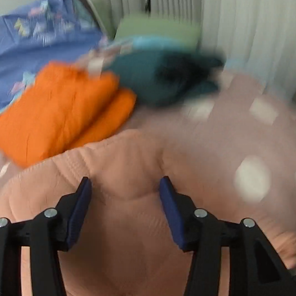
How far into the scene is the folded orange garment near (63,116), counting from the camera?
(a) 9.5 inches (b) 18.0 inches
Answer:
a
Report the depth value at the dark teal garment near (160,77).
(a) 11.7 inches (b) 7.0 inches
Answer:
a
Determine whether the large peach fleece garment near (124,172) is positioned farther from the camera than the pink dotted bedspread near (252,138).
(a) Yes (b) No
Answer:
b
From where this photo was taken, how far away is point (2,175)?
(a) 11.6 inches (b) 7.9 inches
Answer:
a
